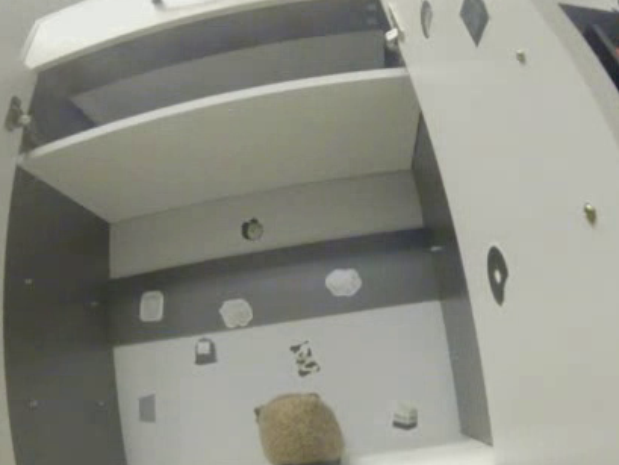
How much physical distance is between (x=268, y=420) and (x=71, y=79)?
2.017 ft

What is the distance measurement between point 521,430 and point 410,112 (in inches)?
18.09

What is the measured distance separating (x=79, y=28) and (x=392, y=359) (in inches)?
28.67

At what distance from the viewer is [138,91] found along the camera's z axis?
71.8 centimetres

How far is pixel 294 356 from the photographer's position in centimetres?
67.4

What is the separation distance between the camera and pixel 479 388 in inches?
18.31

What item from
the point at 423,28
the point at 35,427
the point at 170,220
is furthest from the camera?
the point at 170,220

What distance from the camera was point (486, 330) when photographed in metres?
0.357

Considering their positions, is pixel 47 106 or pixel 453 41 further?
pixel 47 106

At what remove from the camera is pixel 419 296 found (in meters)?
0.686

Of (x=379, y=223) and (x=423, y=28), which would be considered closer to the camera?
(x=423, y=28)

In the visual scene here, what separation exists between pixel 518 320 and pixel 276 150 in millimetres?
461

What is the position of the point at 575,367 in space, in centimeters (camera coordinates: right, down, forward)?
(13.1, 6.8, 20.4)

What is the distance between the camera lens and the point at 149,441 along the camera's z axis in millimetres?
648

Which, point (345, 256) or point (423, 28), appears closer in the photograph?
point (423, 28)

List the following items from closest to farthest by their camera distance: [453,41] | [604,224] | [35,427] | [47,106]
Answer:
[604,224] → [453,41] → [35,427] → [47,106]

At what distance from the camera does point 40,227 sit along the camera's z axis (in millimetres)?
591

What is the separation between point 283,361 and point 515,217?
0.485m

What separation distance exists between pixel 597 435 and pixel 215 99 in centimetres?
52.3

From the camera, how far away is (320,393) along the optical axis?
649 millimetres

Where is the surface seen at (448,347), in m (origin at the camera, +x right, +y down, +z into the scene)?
(0.196, 0.177, 0.642)

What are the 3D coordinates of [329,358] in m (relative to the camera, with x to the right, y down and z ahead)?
(0.028, 0.201, 0.667)

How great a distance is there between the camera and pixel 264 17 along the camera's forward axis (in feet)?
1.987
